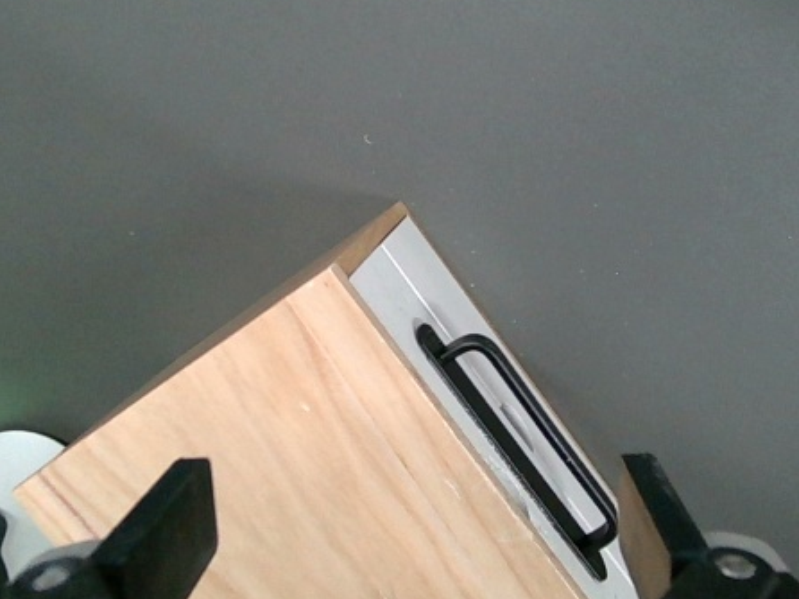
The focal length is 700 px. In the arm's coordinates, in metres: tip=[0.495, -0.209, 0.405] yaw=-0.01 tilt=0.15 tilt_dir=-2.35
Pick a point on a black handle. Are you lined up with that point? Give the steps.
Black handle: pixel (443, 355)
Going straight down, the gripper lands at: (500, 218)
Error right in the picture ≈ -0.027 m
Error up in the picture ≈ -0.057 m
Picture right, in the arm's axes = (cos(yaw), sin(yaw)) = (cos(-0.01), sin(-0.01)) = (1.000, -0.010)
Picture up, in the arm's axes = (-sin(yaw), cos(yaw)) = (0.010, 1.000)
Move = error right × picture right + error up × picture up = -0.027 × (1.000, -0.010) + (-0.057) × (0.010, 1.000) = (-0.028, -0.057) m
Goal = tip + move = (0.495, -0.209) + (-0.028, -0.057) = (0.467, -0.266) m
Length of the move = √((-0.028)² + (-0.057)²) = 0.064 m
Lined up (within 0.02 m)? 0.064 ≥ 0.02, so no
